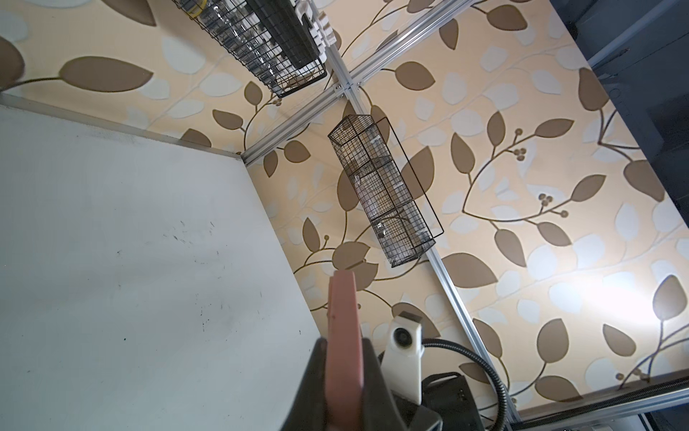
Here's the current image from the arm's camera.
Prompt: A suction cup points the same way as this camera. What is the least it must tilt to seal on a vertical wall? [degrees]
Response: 16°.

